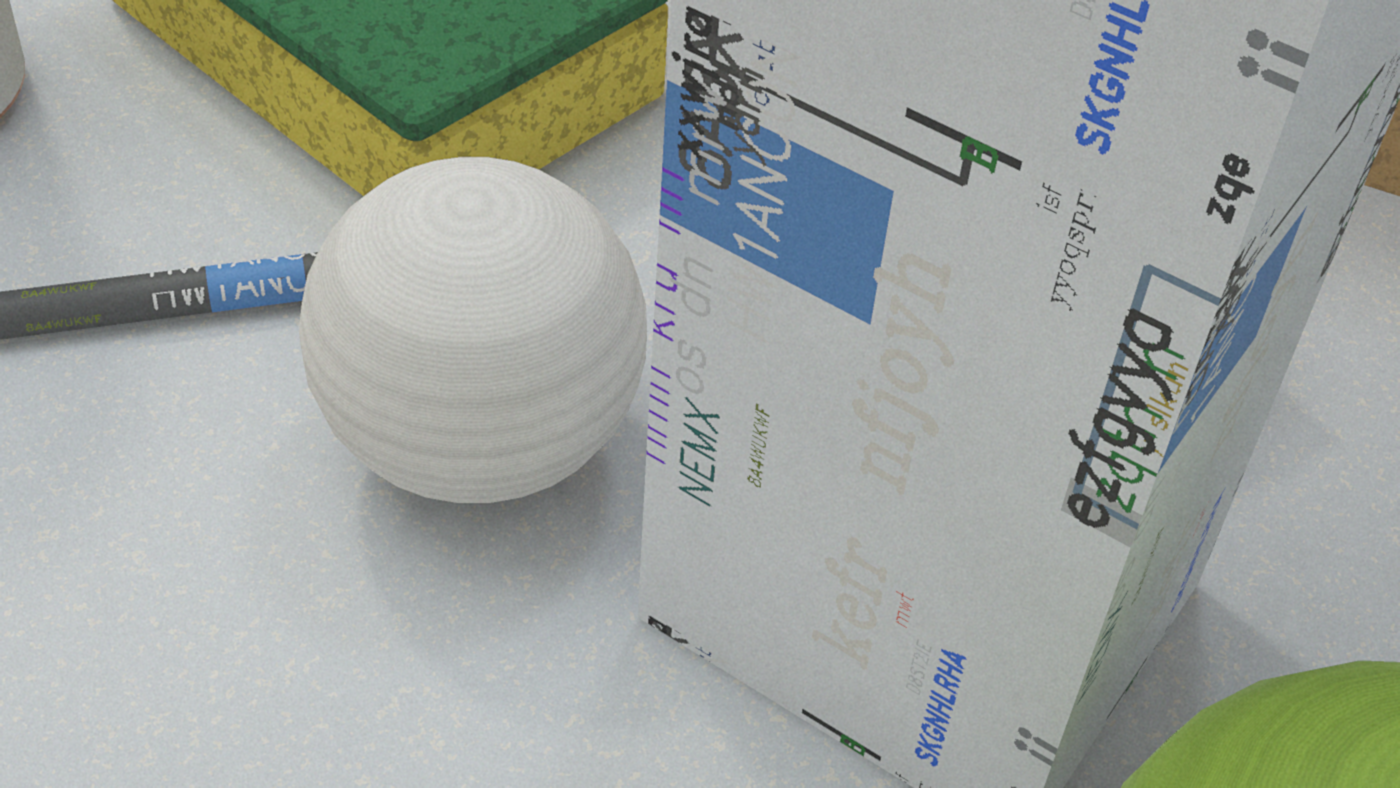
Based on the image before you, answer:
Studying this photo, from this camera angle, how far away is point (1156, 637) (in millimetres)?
307

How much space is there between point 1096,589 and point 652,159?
17.7cm

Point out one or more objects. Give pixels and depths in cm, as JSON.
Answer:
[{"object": "ball", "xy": [473, 330], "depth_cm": 28.7}]

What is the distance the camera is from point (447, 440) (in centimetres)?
29.3

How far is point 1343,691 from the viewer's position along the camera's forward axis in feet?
0.754

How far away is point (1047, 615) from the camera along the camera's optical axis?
0.249 m

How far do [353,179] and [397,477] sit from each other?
91 mm

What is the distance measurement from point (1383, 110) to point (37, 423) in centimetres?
22.6

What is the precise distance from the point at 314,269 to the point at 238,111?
0.334ft

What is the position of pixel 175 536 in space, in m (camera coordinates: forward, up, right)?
(0.319, -0.024, -0.087)

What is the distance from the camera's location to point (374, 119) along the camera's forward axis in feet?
1.171

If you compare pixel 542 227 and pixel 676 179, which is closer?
pixel 676 179

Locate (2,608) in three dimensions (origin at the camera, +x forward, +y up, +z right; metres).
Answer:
(0.307, -0.034, -0.112)

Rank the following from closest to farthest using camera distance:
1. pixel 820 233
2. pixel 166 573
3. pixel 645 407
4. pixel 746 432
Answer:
pixel 820 233, pixel 746 432, pixel 166 573, pixel 645 407

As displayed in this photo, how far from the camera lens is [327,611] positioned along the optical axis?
31.0cm

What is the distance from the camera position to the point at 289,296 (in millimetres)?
352

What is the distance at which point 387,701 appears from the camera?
0.299 metres

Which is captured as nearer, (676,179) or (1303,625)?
(676,179)
